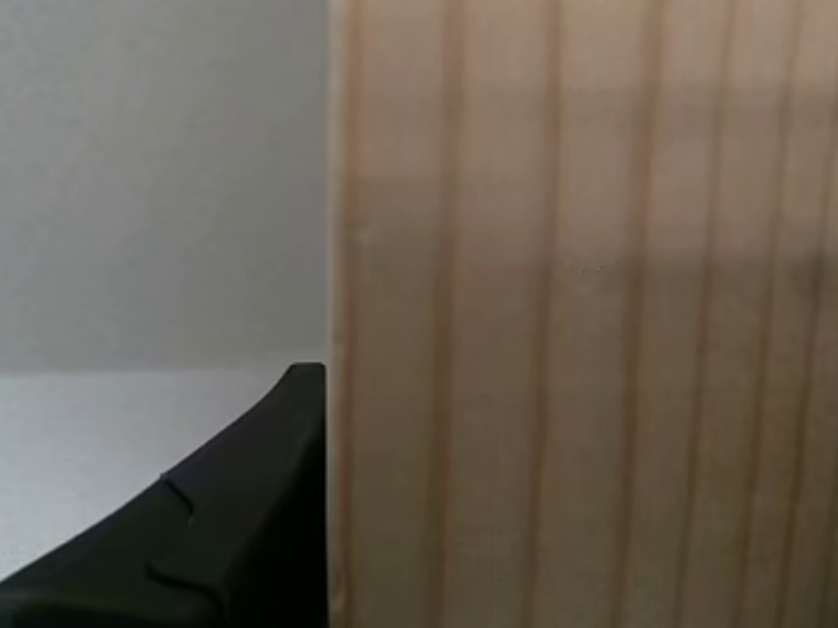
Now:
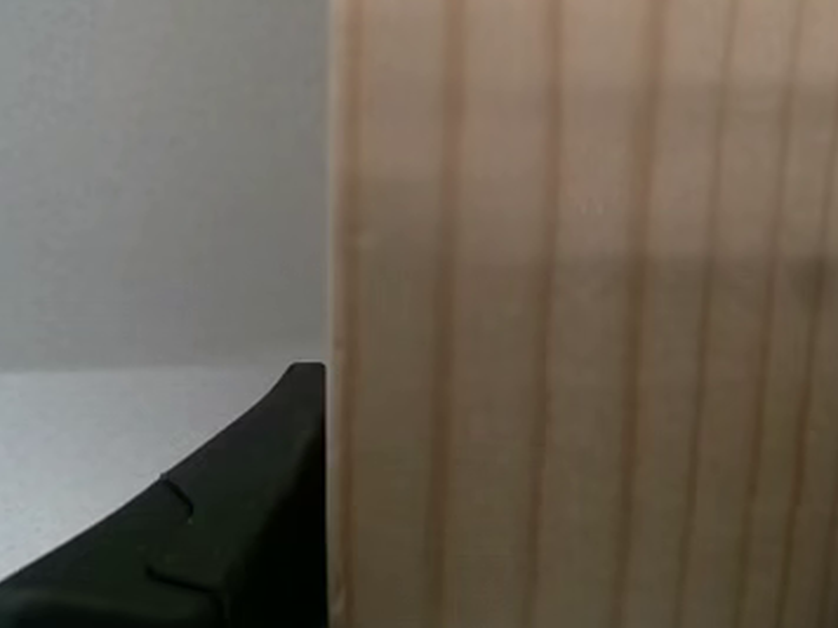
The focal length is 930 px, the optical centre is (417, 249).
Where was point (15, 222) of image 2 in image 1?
[11, 232]
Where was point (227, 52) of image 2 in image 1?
[218, 60]
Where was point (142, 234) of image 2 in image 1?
[137, 241]
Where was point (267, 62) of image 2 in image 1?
[257, 69]
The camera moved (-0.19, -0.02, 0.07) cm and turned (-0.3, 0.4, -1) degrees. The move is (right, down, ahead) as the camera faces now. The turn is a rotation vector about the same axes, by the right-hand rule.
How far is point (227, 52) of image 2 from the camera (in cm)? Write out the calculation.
In image 1: (218, 60)
Lens distortion: small
With the camera's turn undone = (218, 60) rotated by (0.3, -0.4, 1) degrees = (214, 51)
Disparity in x = 214 − 227 = -13 px
Pixels from centre = 214 − 417 = -203 px
Depth = (focal length × move right − pixels from centre × move ahead) / disparity = (930 × (-0.19) − (-203) × 0.07) / (-13) = (-176.7 − (-14.21)) / (-13) = -162.49 / (-13) = 12.5 cm
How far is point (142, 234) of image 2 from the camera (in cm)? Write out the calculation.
In image 1: (137, 241)
Lens distortion: small
With the camera's turn undone = (137, 241) rotated by (0.3, -0.4, 1) degrees = (130, 231)
Disparity in x = 130 − 142 = -12 px
Pixels from centre = 130 − 417 = -287 px
Depth = (focal length × move right − pixels from centre × move ahead) / disparity = (930 × (-0.19) − (-287) × 0.07) / (-12) = (-176.7 − (-20.09)) / (-12) = -156.61 / (-12) = 13.1 cm
